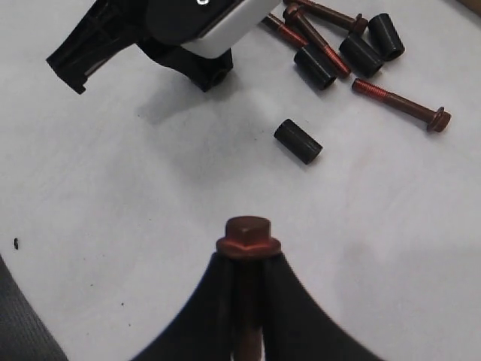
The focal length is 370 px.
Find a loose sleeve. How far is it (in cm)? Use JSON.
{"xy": [297, 141], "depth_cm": 26.4}
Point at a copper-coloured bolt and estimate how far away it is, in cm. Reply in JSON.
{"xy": [249, 235], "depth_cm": 10.3}
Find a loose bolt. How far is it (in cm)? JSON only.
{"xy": [403, 105], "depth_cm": 27.9}
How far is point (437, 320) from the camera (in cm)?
24.5
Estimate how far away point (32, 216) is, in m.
0.267
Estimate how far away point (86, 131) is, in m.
0.285
